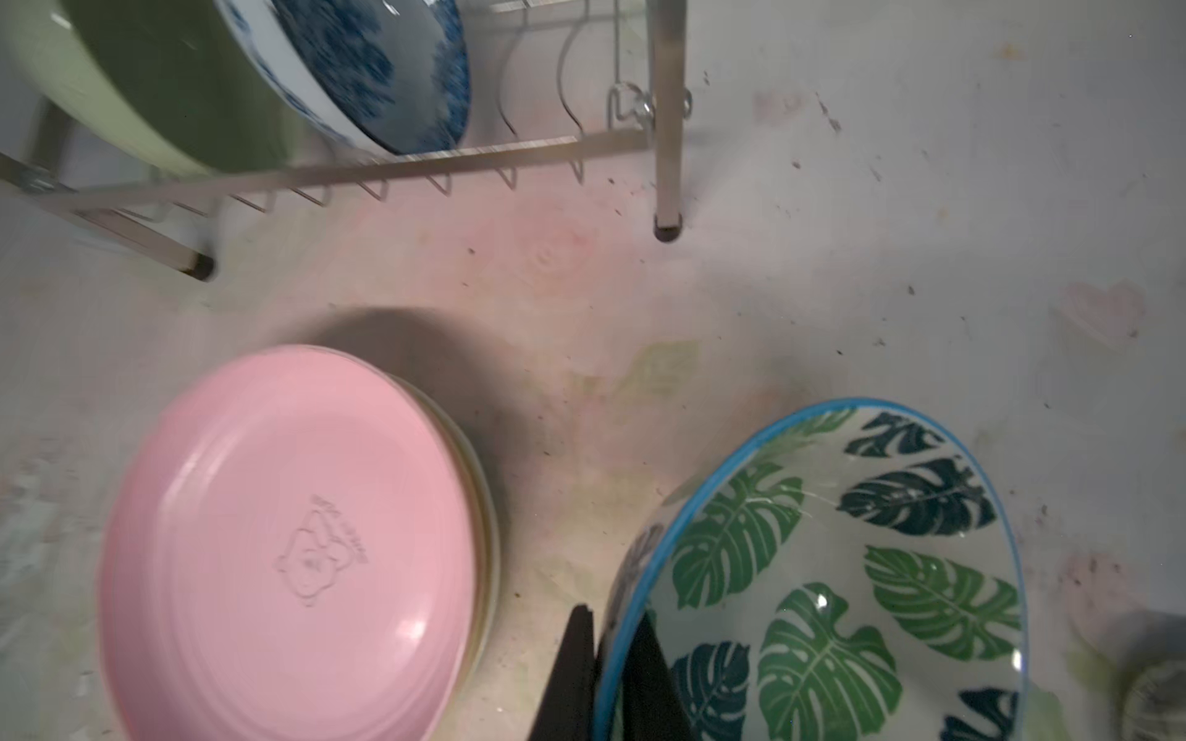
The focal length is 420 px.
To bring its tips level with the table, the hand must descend 5.0 inches.
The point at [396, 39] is 2.3 inches above the table.
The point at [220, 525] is 0.9 inches above the table.
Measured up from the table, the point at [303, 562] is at 0.8 inches.
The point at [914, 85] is 0.0 inches above the table.
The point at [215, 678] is 0.7 inches above the table.
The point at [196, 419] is 1.6 inches above the table.
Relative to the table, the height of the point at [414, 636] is 0.8 inches.
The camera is 8.9 inches above the table.
